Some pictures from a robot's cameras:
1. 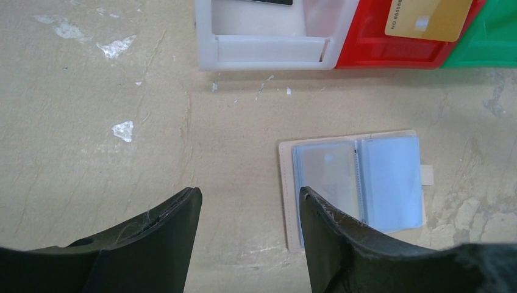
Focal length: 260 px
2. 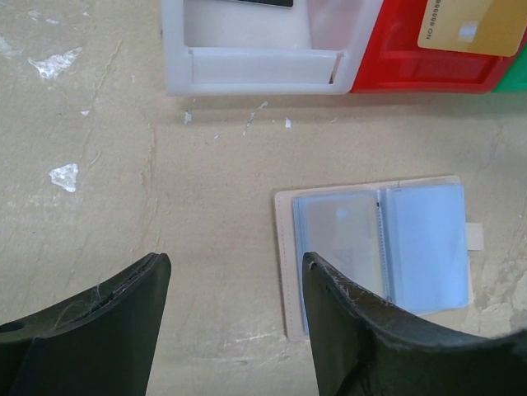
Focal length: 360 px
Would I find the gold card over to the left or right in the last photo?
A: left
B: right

B

